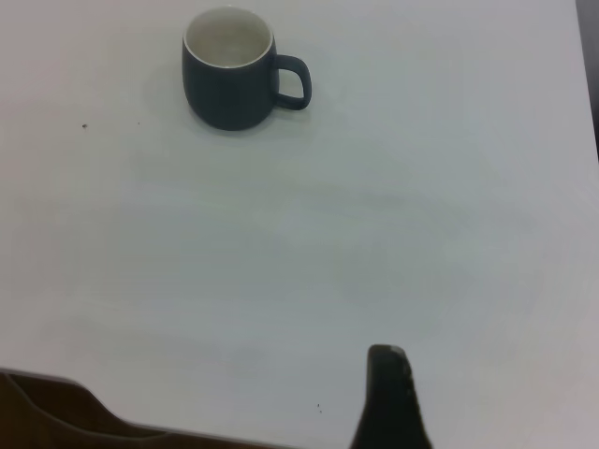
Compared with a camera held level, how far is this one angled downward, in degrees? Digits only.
61
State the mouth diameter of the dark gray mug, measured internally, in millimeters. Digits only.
77
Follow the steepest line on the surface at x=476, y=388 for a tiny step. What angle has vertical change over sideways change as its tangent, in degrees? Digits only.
0
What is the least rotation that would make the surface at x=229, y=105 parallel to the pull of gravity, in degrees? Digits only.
4
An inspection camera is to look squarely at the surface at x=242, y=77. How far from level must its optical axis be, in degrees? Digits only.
6
